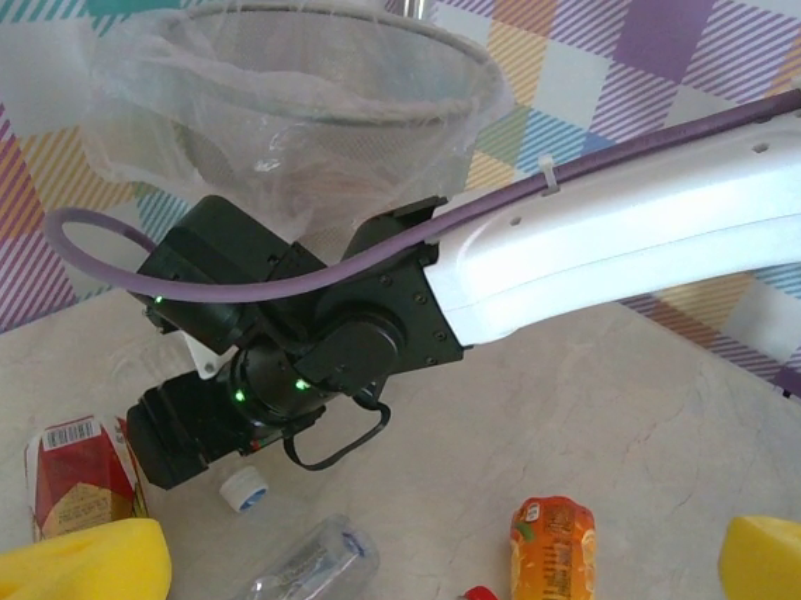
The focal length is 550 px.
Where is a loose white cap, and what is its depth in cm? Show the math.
Position in the image: (246, 489)
Edge pixels: (232, 474), (256, 502)
Apparent span = √((256 - 232)² + (502 - 474)²) = 37 px
Physical span ≈ 2.8 cm
Depth = focal length × physical span / apparent span = 550 × 2.8 / 37 = 41.6 cm
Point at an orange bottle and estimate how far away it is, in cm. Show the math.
Position in the image: (548, 582)
Edge pixels: (510, 585), (595, 585)
Apparent span = 595 - 510 = 85 px
Physical span ≈ 5.7 cm
Depth = focal length × physical span / apparent span = 550 × 5.7 / 85 = 36.9 cm
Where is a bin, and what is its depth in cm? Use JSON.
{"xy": [308, 99], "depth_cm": 32.9}
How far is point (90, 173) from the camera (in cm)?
53.6
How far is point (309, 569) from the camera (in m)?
0.368
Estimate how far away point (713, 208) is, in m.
0.205
